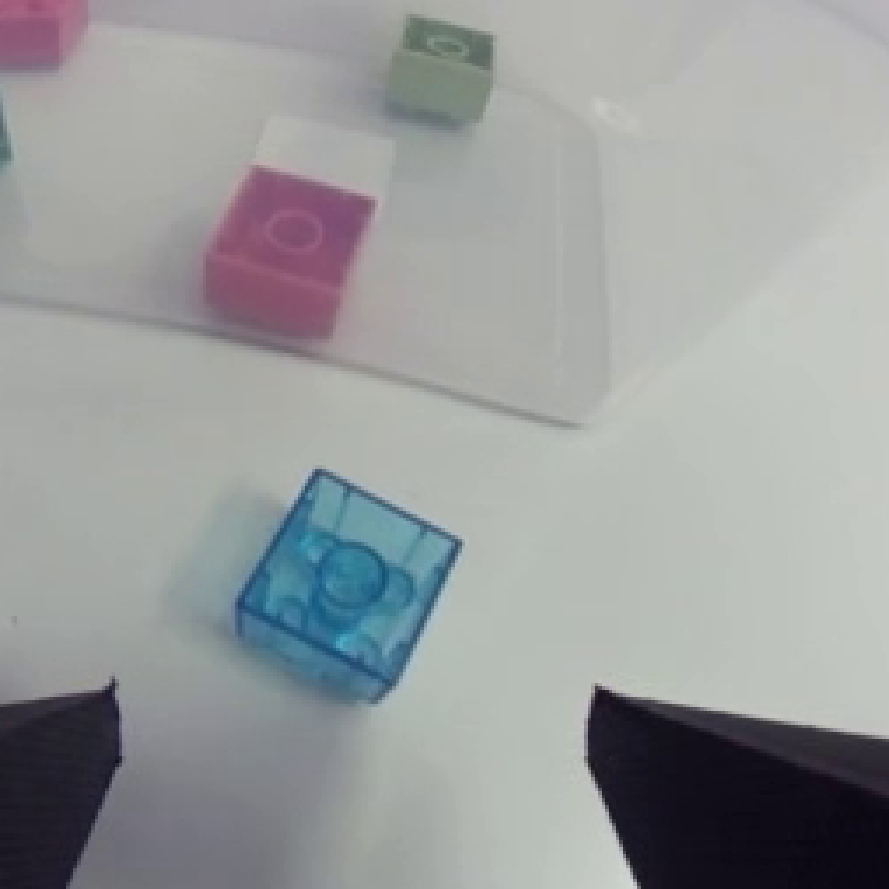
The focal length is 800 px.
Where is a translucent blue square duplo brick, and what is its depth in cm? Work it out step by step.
Pixel: (344, 586)
Edge pixels: (271, 550), (420, 627)
Size in the image = sqrt((420 - 271)^2 + (627 - 550)^2) = 168 px
True size: about 3.0 cm
Distance = focal length * true size / size in the image = 800 * 3.0 / 168 = 14.3 cm
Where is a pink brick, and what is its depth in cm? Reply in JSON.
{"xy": [292, 236], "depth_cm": 14.8}
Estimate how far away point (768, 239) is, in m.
0.12
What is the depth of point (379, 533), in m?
0.15
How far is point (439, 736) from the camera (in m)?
0.15
